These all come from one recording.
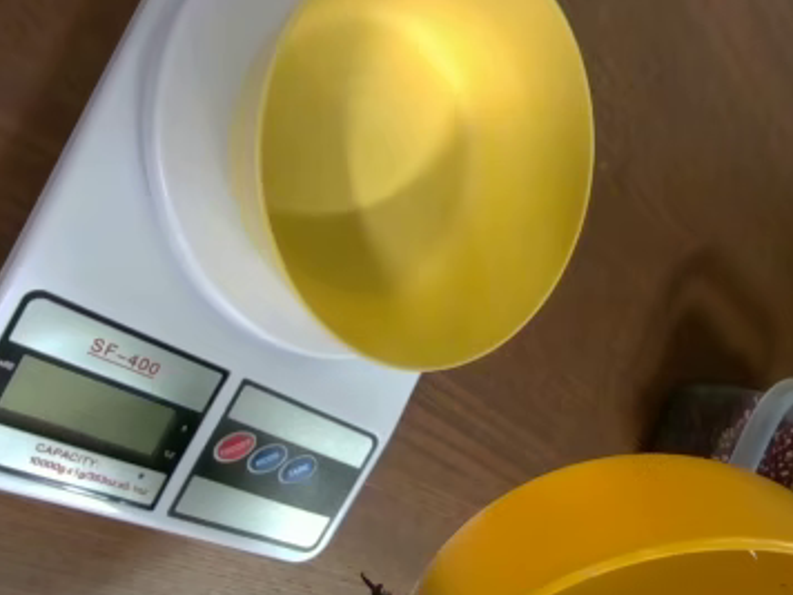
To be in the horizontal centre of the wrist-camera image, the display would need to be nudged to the right.
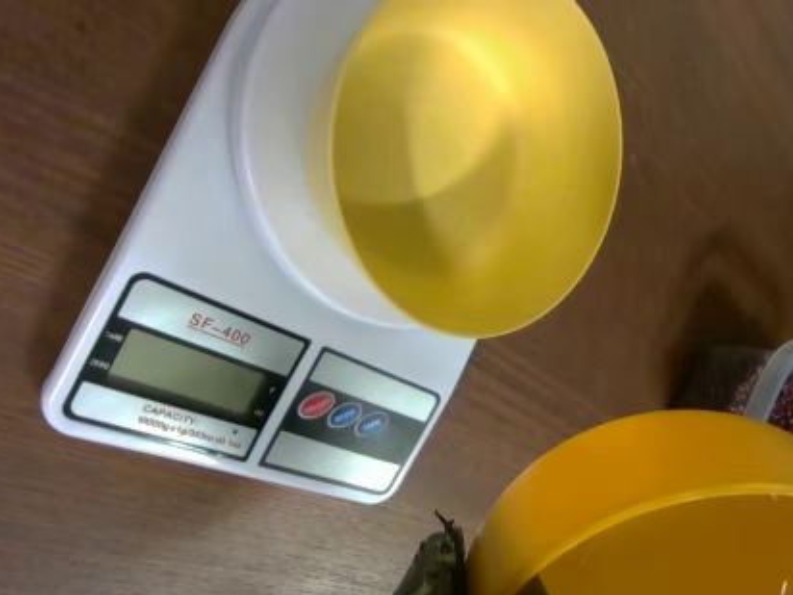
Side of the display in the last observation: left.
